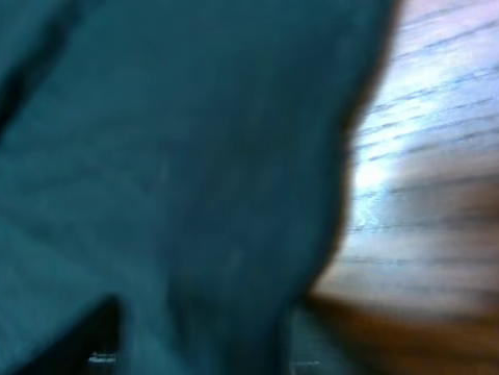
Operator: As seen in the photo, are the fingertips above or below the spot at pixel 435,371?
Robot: above
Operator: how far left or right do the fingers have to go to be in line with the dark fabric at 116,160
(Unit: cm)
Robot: left by 3.8
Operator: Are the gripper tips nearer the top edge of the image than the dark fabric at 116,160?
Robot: no
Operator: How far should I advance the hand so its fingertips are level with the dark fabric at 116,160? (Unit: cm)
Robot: 6.7
